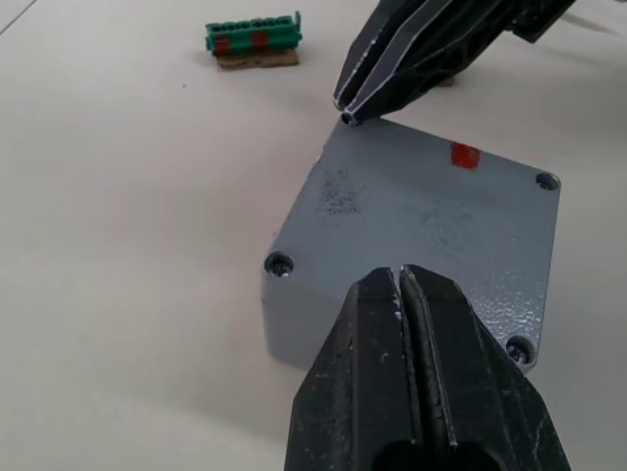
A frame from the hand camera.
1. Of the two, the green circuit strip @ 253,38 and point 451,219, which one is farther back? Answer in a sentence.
Ranking the green circuit strip @ 253,38 and point 451,219 by depth, the farther comes out as the green circuit strip @ 253,38.
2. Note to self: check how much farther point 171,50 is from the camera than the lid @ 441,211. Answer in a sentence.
The depth offset of point 171,50 relative to the lid @ 441,211 is 11.3 cm.
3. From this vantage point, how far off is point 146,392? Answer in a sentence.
Point 146,392 is at a depth of 16.1 cm.
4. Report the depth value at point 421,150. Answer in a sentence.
Looking through the camera, point 421,150 is about 15.5 cm away.
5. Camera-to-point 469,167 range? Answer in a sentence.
Point 469,167 appears at a camera distance of 15.4 cm.
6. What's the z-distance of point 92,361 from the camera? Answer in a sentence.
In camera coordinates, point 92,361 has a depth of 16.5 cm.
